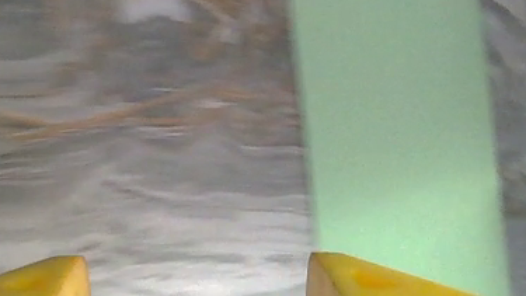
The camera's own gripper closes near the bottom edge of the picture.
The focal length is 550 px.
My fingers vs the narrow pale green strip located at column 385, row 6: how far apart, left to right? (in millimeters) 70 mm right.
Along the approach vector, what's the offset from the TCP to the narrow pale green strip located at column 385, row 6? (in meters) 0.128 m.
